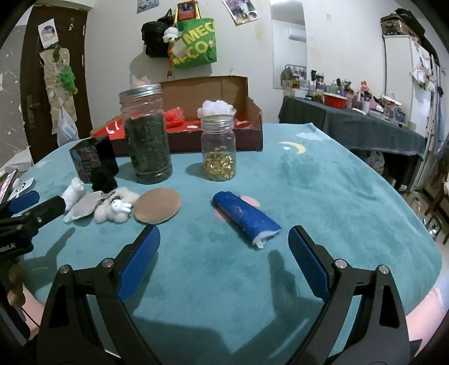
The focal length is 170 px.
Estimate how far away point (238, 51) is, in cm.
105.9
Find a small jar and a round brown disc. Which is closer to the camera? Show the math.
Small jar: at (217, 137), depth ≈ 19.7 cm
Round brown disc: at (155, 207), depth ≈ 16.6 cm
Depths: 16.6 < 19.7
Closer: round brown disc
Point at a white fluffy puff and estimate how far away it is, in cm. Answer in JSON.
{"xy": [103, 213], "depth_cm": 15.3}
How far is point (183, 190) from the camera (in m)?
0.21
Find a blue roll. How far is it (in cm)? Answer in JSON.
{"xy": [258, 227], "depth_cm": 13.0}
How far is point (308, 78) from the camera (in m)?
1.13
